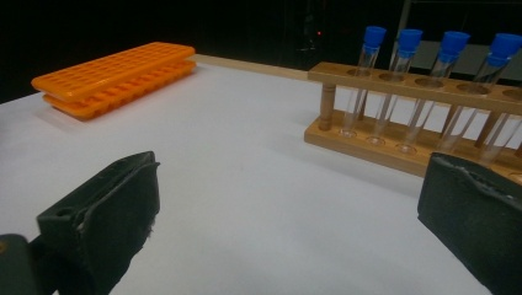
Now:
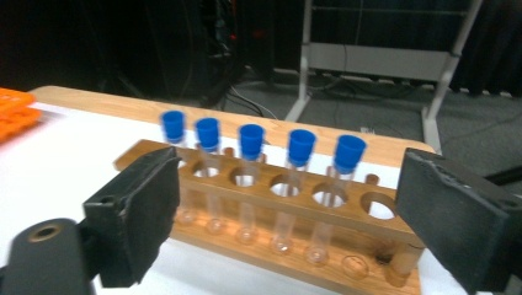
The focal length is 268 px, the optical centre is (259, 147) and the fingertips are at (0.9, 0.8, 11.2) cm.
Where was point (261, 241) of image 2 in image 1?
[420, 154]
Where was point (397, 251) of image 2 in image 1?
out of view
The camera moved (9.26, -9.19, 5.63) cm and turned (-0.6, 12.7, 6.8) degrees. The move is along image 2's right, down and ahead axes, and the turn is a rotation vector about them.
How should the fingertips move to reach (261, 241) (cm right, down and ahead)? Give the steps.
Same point in image 1: (420, 154)
Lens distortion: small
Corrected for the turn = (420, 154) rotated by (0.6, -12.7, -6.8) degrees = (347, 137)
Shift in y = 137 - 241 = -104 px
Pixels from centre = 137 - 147 = -10 px
Depth = (focal length * move down - pixels from centre * move ahead) / shift = (268 * (-9.19) - (-10) * 5.63) / (-104) = (-2462.92 - (-56.3)) / (-104) = -2406.62 / (-104) = 23.1 cm
Right of the camera = (x - centre x) * depth / focal length = (261 - 259) * 23.1 / 268 = 0.2 cm
Down from the camera = (y - centre y) * depth / focal length = (241 - 147) * 23.1 / 268 = 8.1 cm
Offset = (right, down, depth) - fingertips = (0.2, 8.1, 23.1) - (0.9, 0.8, 11.2) = (-0.7, 7.3, 11.9) cm
Between the fingers? no
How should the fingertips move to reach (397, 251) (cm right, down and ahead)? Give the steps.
Same point in image 1: out of view, so can't triangulate
Depth ≈ 18.4 cm
Right of the camera = (x - centre x) * depth / focal length = (397 - 259) * 18.4 / 268 = 9.5 cm
Down from the camera = (y - centre y) * depth / focal length = (251 - 147) * 18.4 / 268 = 7.1 cm
Offset = (right, down, depth) - fingertips = (9.5, 7.1, 18.4) - (0.9, 0.8, 11.2) = (8.6, 6.3, 7.2) cm
Between the fingers? no
